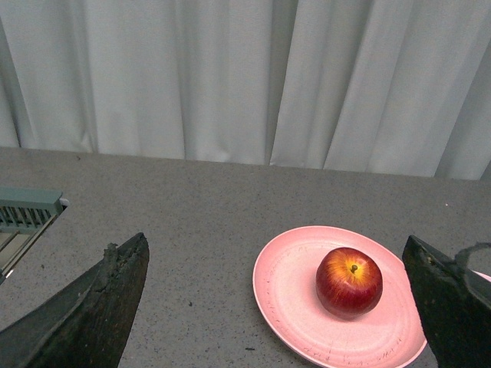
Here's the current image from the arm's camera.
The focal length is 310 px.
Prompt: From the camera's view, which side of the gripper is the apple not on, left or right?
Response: Left

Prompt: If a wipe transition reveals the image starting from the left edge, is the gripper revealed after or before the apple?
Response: Before

